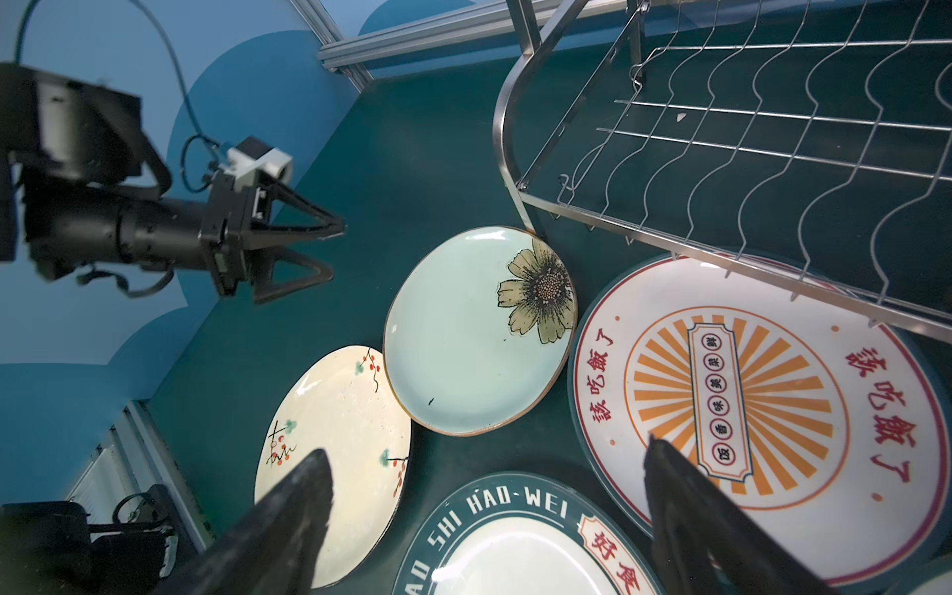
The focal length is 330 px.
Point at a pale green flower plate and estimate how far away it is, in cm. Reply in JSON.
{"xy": [464, 340], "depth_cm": 33.8}
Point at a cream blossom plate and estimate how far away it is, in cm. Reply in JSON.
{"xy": [340, 452], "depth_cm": 34.3}
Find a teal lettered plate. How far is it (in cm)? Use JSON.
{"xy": [514, 551], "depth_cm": 24.0}
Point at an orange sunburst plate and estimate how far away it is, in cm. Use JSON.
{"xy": [746, 392], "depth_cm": 22.7}
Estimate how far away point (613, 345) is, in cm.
27.4
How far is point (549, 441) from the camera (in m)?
0.269
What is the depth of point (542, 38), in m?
0.259
